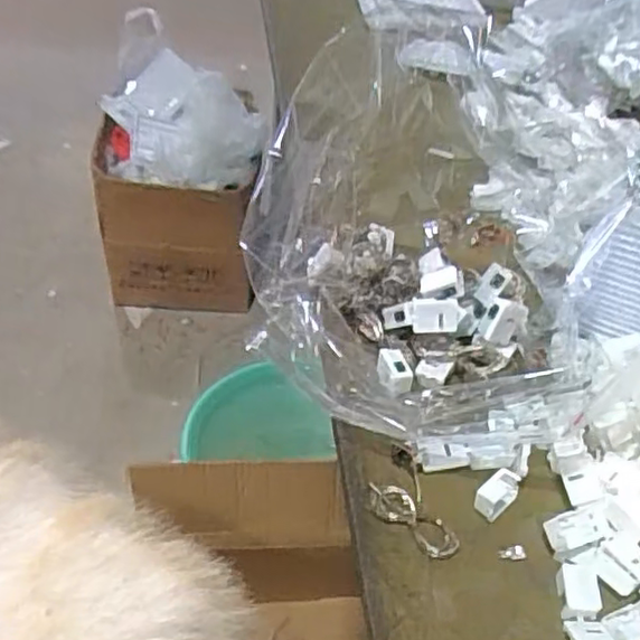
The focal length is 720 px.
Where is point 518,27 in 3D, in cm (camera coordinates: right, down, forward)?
(23.7, -34.1, 89.6)

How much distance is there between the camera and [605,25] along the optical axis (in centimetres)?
74.1

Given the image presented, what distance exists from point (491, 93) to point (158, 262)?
870 millimetres

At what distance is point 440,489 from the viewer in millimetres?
386

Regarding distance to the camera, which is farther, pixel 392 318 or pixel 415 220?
pixel 415 220

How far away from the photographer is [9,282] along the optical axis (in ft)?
5.418

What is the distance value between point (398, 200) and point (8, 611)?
0.401 metres

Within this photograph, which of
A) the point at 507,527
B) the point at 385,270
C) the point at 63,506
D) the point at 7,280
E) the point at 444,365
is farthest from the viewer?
the point at 7,280

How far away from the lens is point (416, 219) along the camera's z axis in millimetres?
535

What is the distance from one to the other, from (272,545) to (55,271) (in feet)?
3.250

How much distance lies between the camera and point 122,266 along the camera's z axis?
4.874 feet

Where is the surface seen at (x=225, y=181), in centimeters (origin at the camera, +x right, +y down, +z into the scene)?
(-16.8, -24.5, 139.4)

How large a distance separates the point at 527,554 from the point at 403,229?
0.879ft

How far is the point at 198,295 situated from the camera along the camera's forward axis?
151.1 centimetres

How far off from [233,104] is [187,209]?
202mm

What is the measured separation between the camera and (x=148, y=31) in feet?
4.859

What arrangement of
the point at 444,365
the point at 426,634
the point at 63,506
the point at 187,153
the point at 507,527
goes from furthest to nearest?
the point at 187,153 → the point at 444,365 → the point at 507,527 → the point at 426,634 → the point at 63,506

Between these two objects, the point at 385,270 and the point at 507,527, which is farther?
the point at 385,270

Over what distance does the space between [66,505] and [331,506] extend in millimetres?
640

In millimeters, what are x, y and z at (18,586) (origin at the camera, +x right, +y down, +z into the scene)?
(-101, 90, 245)

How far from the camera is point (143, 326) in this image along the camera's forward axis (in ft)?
5.032

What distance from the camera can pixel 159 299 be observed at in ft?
4.986
